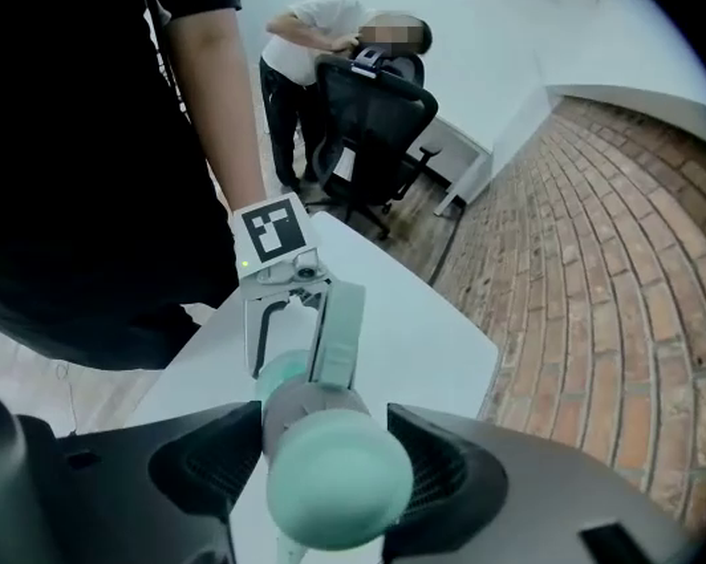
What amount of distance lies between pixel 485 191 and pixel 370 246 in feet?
5.912

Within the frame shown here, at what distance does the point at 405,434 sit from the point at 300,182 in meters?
1.804

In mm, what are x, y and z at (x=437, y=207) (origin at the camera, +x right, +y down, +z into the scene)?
(789, -696, 1820)

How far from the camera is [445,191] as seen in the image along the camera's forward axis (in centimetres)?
201.4

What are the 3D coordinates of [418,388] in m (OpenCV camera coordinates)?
(0.139, 0.211, 0.370)

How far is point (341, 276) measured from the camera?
429 mm

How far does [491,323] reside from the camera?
571 mm

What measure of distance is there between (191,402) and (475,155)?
2.440 metres

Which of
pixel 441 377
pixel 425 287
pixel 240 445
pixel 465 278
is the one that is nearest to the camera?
pixel 240 445

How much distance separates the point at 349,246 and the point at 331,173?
72.7 centimetres

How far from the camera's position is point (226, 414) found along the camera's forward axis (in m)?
0.056

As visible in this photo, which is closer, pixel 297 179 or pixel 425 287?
pixel 425 287

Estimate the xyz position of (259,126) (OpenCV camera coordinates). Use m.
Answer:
(-1.000, -1.845, 1.903)

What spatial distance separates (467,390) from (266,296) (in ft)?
1.545

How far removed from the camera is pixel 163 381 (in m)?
0.235

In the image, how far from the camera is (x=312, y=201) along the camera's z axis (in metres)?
1.509

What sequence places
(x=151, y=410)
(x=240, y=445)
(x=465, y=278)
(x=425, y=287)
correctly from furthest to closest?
(x=465, y=278) > (x=425, y=287) > (x=151, y=410) > (x=240, y=445)

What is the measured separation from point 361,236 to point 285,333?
0.953ft

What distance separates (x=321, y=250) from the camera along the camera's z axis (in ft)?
1.463

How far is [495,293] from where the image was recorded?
2.143ft

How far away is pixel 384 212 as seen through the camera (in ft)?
5.249

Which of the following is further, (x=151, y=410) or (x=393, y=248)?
(x=393, y=248)

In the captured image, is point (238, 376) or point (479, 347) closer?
point (238, 376)
